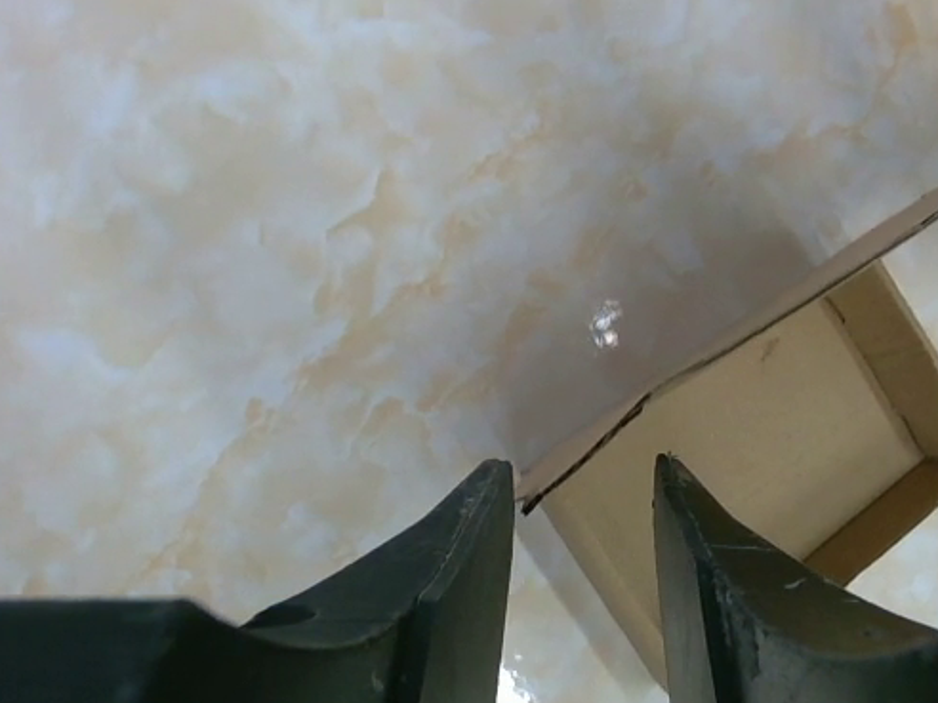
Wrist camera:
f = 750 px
Relative to the gripper, the box at pixel [818, 418] is on the right.
The remaining forward travel before the fingers are even with the box at pixel [818, 418] is 0.077 meters.
